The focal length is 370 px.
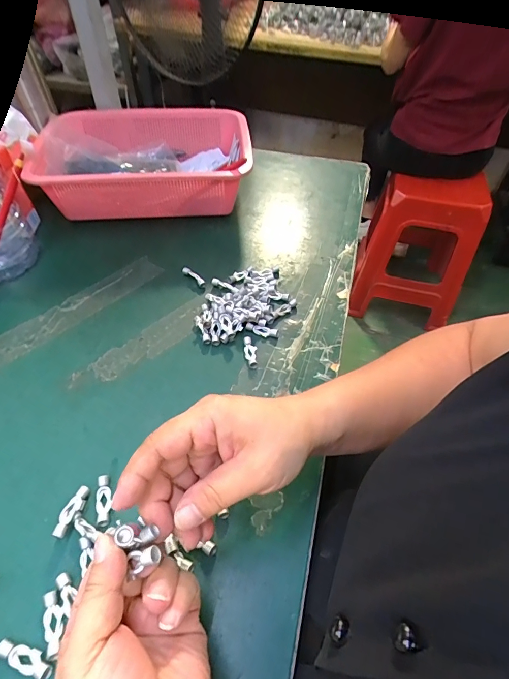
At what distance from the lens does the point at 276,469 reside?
0.21 metres

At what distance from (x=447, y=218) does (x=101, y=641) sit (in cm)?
125.9

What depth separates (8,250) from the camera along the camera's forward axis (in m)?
0.47

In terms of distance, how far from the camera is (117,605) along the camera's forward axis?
0.607ft

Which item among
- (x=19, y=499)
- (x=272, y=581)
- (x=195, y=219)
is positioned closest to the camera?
(x=272, y=581)

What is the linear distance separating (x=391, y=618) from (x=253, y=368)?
0.816 feet

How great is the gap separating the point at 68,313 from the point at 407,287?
1179 mm

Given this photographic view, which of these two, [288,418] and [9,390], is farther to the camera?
[9,390]

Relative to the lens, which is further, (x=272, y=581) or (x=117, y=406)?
(x=117, y=406)

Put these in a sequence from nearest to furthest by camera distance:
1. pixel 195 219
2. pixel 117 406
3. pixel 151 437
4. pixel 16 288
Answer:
1. pixel 151 437
2. pixel 117 406
3. pixel 16 288
4. pixel 195 219

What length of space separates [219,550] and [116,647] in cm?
11.0

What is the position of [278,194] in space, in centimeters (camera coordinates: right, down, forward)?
(3.9, -23.2, 59.3)

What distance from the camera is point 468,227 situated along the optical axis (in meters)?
1.15

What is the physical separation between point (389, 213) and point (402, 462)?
1.10 metres

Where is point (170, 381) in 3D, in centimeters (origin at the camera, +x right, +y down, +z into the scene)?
(-8.4, 4.2, 37.1)

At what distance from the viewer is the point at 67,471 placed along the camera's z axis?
0.31 meters

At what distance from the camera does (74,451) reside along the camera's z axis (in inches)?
12.81

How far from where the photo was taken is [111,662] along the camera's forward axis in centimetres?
16.6

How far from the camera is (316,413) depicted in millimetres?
247

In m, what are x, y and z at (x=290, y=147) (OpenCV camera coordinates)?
(0.179, -0.962, 1.853)

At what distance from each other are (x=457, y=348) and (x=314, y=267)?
0.22 meters

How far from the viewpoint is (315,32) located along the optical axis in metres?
1.01

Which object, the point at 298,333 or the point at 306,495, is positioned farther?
the point at 298,333
